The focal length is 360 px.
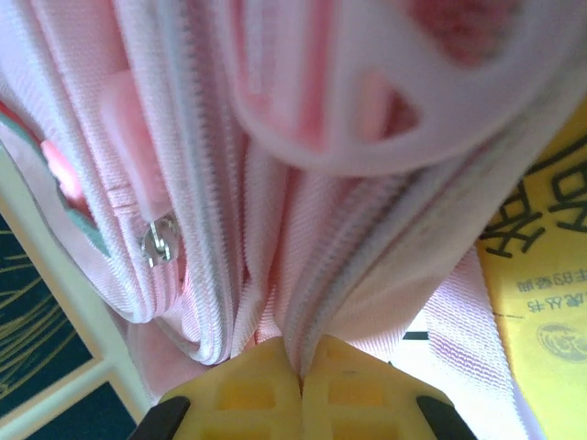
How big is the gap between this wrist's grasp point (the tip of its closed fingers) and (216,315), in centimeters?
2.8

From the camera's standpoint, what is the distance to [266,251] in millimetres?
92

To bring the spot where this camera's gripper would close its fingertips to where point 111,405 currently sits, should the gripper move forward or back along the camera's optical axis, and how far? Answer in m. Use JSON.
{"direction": "forward", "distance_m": 0.487}

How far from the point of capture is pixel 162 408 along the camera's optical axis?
0.198ft

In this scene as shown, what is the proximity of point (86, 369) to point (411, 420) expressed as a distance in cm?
66.1

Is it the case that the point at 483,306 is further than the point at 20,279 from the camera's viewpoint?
No

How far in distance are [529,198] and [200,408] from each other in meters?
0.08

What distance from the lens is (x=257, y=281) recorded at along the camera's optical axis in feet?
0.32

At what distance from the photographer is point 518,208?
8.3 cm

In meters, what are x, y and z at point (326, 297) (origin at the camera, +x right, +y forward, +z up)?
(0.007, 0.081, -0.016)

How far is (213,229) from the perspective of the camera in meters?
0.09

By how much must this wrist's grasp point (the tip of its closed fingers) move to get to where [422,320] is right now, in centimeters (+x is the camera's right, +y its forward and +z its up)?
(4.2, 2.9, 0.2)

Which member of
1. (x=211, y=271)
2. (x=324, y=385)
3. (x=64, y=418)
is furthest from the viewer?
(x=64, y=418)

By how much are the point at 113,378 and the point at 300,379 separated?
639 mm

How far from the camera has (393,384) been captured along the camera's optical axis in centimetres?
6.6

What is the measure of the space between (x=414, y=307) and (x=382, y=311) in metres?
0.01

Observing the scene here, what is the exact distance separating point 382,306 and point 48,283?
641 mm

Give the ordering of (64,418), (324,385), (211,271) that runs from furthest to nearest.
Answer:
(64,418) > (211,271) > (324,385)

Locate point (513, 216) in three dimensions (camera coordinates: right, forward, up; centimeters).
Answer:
(5.2, 8.4, 0.2)

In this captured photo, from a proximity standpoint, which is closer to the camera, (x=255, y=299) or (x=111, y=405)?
(x=255, y=299)

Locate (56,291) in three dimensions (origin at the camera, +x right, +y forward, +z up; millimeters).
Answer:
(-385, 584, -111)

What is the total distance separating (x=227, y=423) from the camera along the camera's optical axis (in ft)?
0.19

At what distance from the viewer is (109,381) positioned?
0.59 m

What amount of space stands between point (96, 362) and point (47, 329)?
9.2 centimetres

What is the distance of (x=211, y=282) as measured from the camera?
9.9 cm

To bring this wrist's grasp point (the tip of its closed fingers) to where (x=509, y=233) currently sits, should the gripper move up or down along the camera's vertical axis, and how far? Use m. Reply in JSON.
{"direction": "up", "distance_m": 0.032}

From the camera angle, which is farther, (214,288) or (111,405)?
(111,405)
